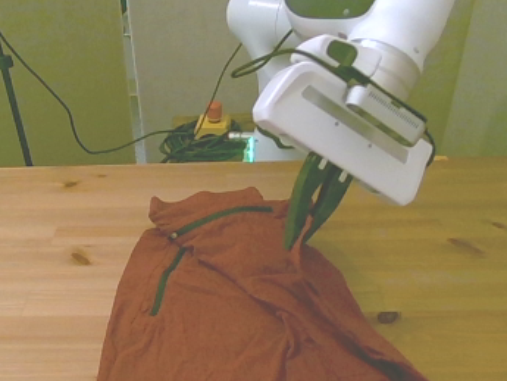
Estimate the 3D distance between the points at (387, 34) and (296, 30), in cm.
10.9
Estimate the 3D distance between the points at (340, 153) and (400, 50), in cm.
11.6
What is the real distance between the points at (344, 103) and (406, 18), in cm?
10.3
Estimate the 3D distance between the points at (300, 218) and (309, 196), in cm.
2.4
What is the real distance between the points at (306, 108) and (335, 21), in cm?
10.7
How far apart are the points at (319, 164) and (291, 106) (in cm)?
6.7
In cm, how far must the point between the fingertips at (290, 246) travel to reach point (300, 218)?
3.2
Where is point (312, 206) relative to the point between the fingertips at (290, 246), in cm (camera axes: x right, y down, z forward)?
2.1, -4.1, -0.8
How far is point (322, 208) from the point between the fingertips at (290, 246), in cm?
5.1
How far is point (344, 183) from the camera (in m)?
0.59
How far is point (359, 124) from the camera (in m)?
0.59
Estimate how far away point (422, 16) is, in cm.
57.2
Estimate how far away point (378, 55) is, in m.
0.57
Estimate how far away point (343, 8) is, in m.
0.59
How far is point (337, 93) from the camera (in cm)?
57.5
